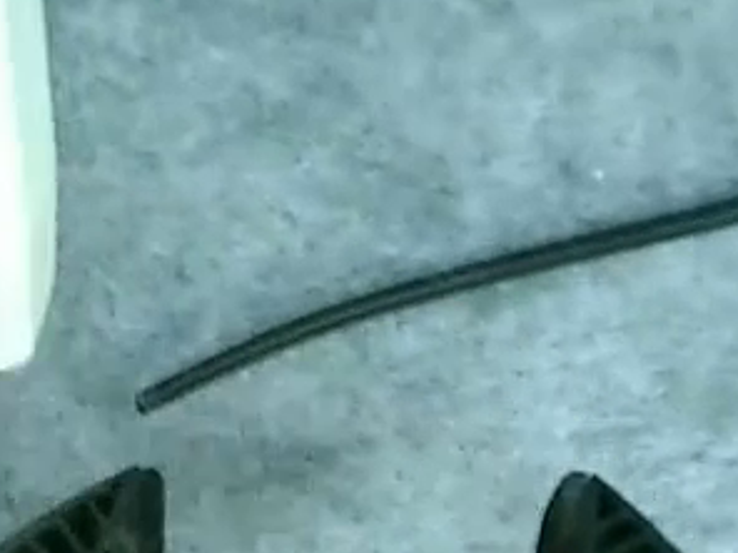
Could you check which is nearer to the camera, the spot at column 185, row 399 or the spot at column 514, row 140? The spot at column 514, row 140.
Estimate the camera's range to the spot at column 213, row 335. 144 mm.
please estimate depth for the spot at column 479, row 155 128 mm.
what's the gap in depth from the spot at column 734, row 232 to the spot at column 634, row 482 28 mm.
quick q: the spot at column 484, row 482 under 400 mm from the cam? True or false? True.
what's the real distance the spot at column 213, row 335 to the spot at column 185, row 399 13 mm.
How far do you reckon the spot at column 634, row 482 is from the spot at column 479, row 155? 62 mm.
